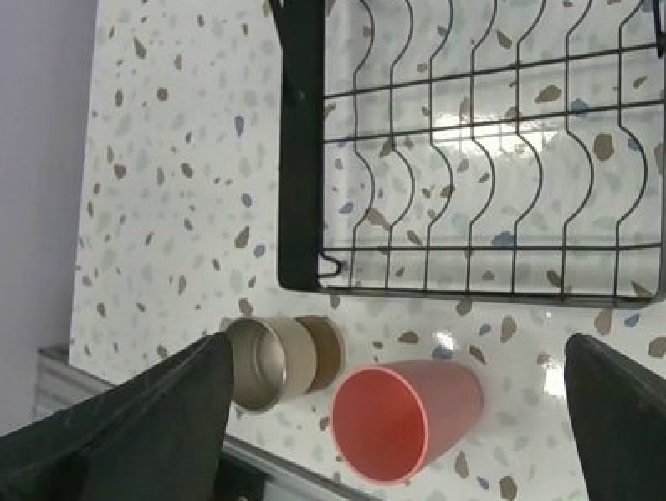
- Suppose the robot picks up the pink cup at pixel (399, 413), then the tan cup at pixel (286, 357). Which way does its hand move between the picks, left or right?
- Left.
- To drag the tan cup at pixel (286, 357) away from the pink cup at pixel (399, 413), should I pull it leftward in the picture?
- Yes.
